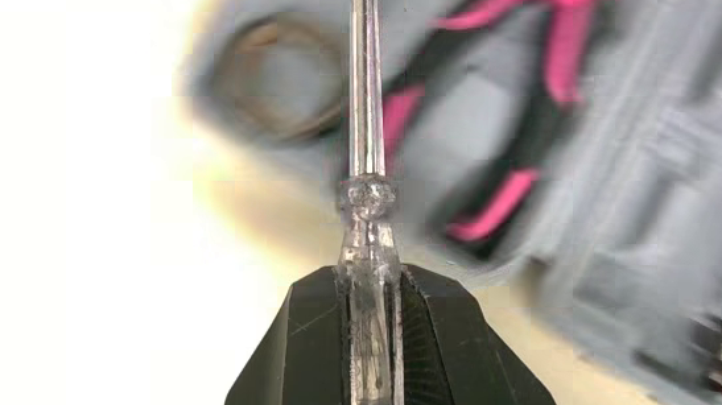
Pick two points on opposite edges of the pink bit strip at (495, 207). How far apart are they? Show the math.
Actual size ~ 3.2 cm
Opposite edges: (458, 239), (537, 173)
Apparent size = sqrt((537 - 458)**2 + (239 - 173)**2) = 103 px
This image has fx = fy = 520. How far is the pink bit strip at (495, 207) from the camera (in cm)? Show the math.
Depth = focal length * actual size / apparent size = 520 * 3.2 / 103 = 16.2 cm
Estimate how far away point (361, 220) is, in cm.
9.9
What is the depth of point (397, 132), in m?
0.168
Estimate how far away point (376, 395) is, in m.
0.088
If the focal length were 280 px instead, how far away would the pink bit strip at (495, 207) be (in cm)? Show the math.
Depth = focal length * actual size / apparent size = 280 * 3.2 / 103 = 8.7 cm
